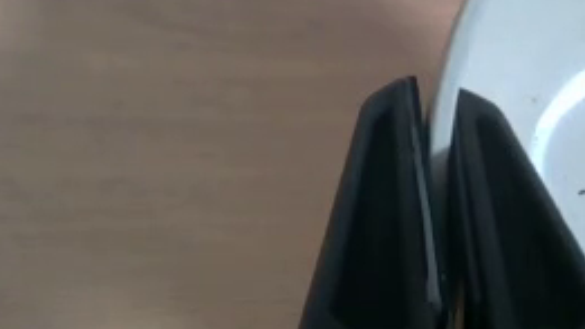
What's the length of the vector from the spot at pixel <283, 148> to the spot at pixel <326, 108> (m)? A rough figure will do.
0.02 meters

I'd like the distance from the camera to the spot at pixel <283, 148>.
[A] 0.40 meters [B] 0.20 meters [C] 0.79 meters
[B] 0.20 meters

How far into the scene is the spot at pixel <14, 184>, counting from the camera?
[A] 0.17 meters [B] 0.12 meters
[A] 0.17 meters

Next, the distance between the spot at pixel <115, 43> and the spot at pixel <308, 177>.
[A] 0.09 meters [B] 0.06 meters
[B] 0.06 meters

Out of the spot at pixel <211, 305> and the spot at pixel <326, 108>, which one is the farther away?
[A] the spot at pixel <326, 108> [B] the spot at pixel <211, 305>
[A] the spot at pixel <326, 108>

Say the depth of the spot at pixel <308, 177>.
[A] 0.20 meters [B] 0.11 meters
[A] 0.20 meters

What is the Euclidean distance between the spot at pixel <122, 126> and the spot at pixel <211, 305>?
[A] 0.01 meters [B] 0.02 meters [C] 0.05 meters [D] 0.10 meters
[C] 0.05 meters

